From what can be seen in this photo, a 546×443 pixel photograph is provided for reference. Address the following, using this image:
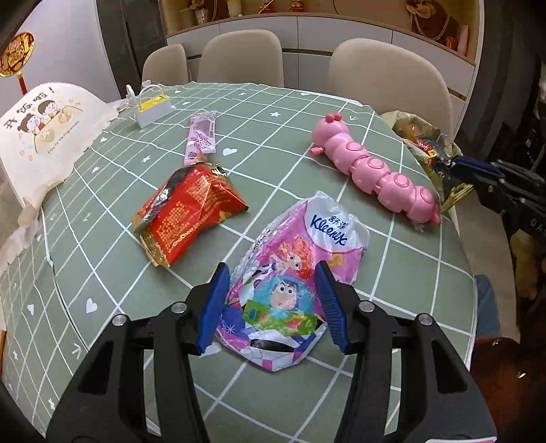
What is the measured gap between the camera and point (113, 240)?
146 mm

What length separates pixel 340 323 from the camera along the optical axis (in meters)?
0.071

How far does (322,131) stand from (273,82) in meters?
0.739

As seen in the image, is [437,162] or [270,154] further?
[270,154]

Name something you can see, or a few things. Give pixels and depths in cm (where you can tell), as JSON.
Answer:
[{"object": "pink caterpillar toy", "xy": [372, 170], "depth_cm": 14.9}, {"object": "small white box", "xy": [153, 105], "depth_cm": 26.9}, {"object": "green checked tablecloth", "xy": [85, 211]}, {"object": "purple wrapper", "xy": [201, 139], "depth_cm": 20.4}, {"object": "pink Kleenex tissue wrapper", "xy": [293, 272], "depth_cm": 11.6}, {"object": "white food cover", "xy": [44, 116]}]

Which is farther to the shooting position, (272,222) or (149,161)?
(149,161)

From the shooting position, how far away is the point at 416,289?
11.3cm

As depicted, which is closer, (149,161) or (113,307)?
(113,307)

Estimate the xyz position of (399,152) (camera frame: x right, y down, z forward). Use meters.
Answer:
(0.149, -0.075, 0.202)

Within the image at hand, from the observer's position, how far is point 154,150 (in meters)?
0.225

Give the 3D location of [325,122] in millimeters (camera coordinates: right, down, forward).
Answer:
(51, -89, 179)

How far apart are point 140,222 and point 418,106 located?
2.015 ft

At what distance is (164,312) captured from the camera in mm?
70

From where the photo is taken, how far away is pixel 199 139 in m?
0.207

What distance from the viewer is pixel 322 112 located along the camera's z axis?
0.258 m

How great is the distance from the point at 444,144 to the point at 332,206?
0.463m

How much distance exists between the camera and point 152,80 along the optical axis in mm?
933

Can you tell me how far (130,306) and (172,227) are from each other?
0.220 feet
